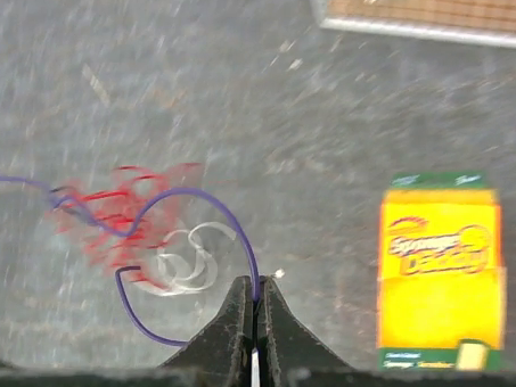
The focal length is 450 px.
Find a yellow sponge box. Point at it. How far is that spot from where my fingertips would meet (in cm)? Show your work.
Where the fingertips would meet: pixel (254, 290), depth ≈ 14.9 cm
Yellow sponge box: pixel (441, 264), depth ≈ 28.0 cm
Forward = object depth − fingertip depth = 28.0 − 14.9 = 13.1 cm
Right of the fingertips ≈ 11.6 cm
Down from the fingertips ≈ 0.0 cm
Straight-line distance = √(forward² + right² + down²) = √(13.1² + 11.6² + 0.0²) = 17.5 cm
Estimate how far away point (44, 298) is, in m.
0.448
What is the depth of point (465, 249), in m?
0.277
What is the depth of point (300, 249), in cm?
38.0
